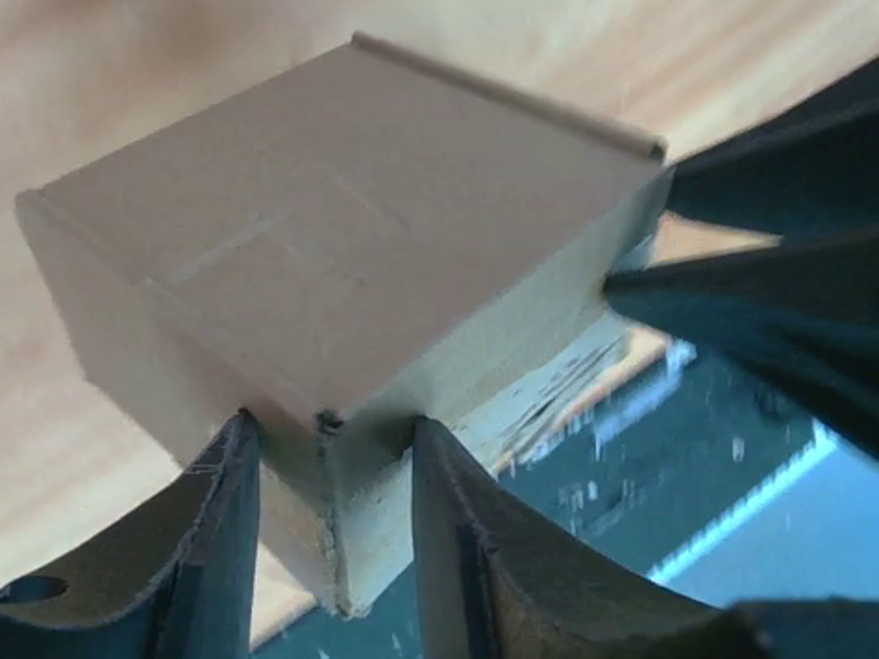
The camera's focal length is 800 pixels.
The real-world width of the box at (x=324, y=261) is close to 12 cm.
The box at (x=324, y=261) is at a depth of 15 cm.
